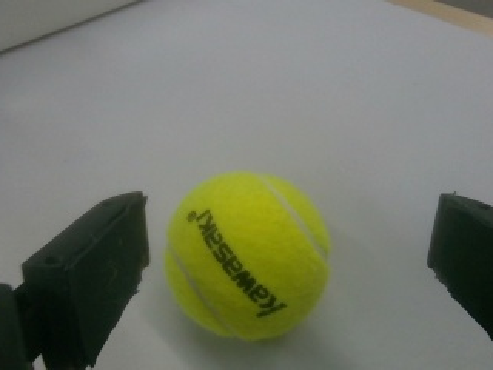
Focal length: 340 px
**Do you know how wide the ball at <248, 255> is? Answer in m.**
0.060

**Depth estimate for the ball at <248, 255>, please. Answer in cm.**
10.9

